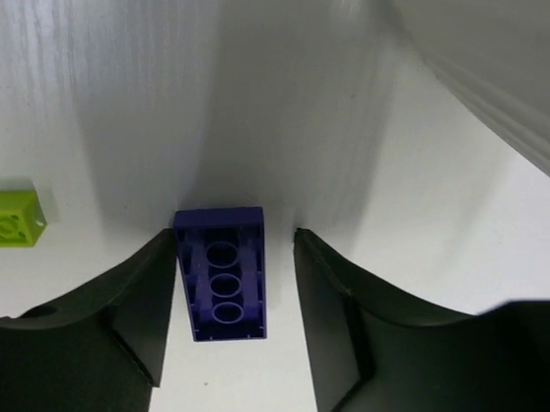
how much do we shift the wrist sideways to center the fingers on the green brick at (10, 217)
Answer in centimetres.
7.7 left
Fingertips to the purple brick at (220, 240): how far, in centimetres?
1.3
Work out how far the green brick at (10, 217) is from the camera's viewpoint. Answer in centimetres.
13.2
